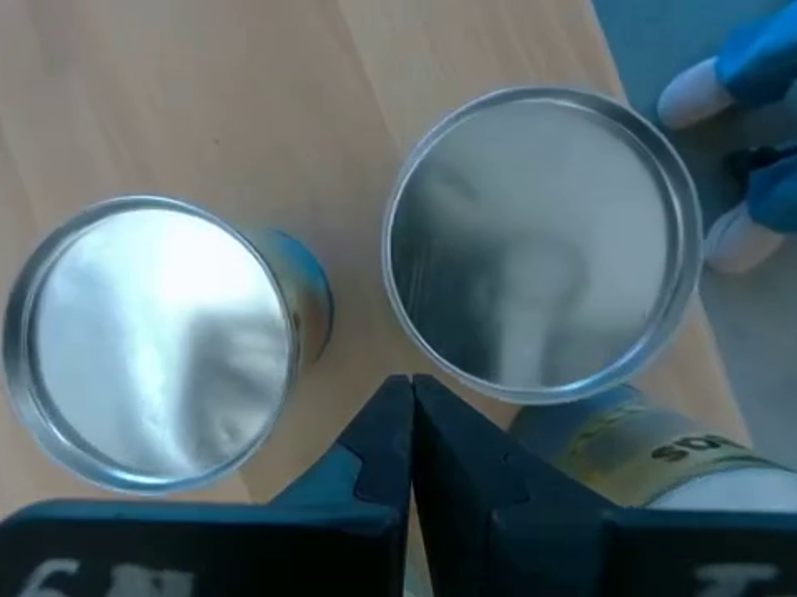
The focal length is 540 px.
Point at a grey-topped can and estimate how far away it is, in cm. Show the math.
Location: (543, 223)
Opposite edges: (383, 246), (699, 246)
Size in the image = 699 − 383 = 316 px
Actual size ≈ 6.8 cm
Depth = focal length × actual size / size in the image = 540 × 6.8 / 316 = 11.6 cm
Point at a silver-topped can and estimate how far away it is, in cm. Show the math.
Location: (170, 313)
Opposite edges: (8, 300), (290, 391)
Size in the image = √((290 − 8)² + (391 − 300)²) = 296 px
Actual size ≈ 6.8 cm
Depth = focal length × actual size / size in the image = 540 × 6.8 / 296 = 12.4 cm
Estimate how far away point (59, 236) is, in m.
0.121
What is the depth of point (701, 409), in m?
0.209
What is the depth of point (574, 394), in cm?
11.8
